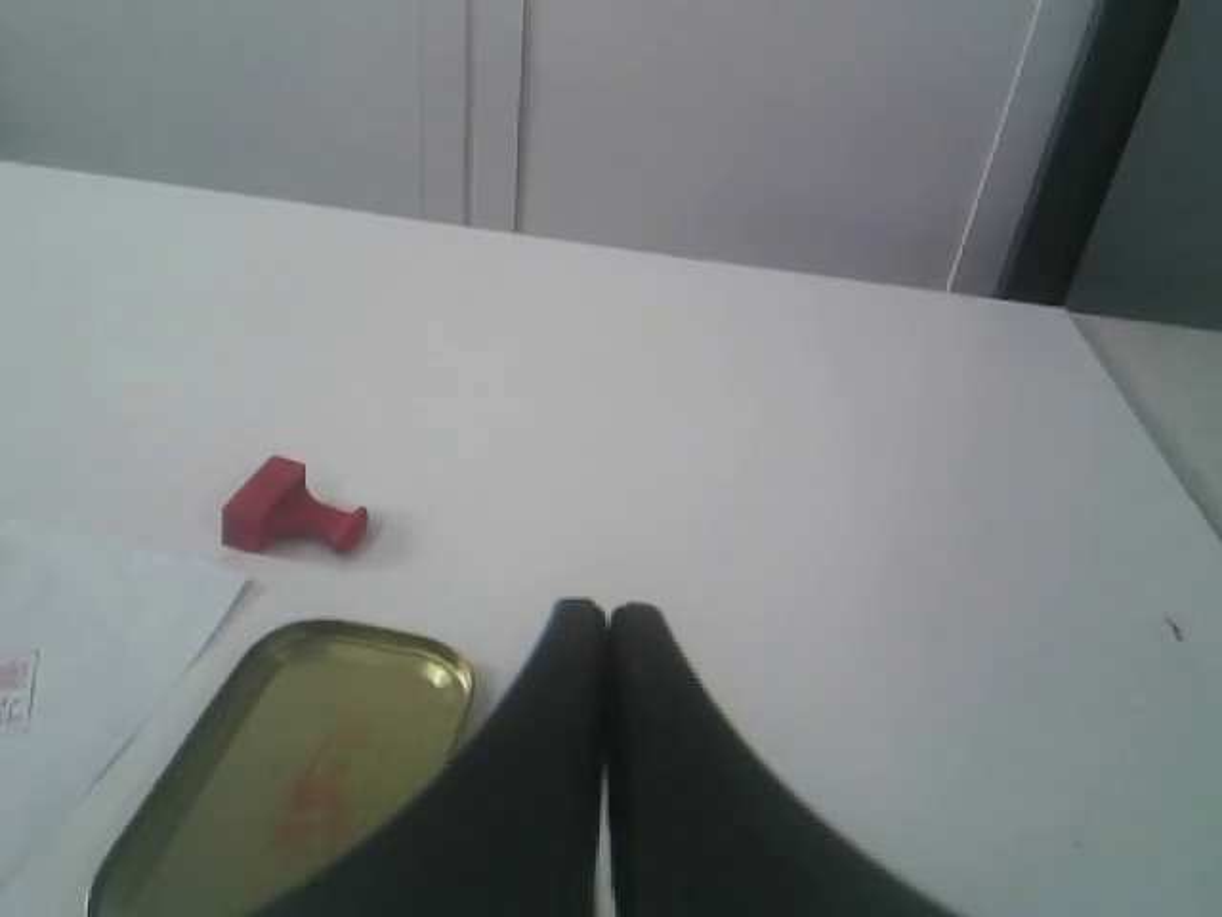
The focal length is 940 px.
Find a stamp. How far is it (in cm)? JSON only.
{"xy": [287, 509], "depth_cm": 42.1}
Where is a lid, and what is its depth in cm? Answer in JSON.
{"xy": [287, 763], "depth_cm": 32.6}
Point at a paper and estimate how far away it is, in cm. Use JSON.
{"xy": [88, 640], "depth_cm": 36.7}
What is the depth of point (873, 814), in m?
0.323
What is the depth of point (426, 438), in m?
0.495
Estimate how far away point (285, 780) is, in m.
0.321
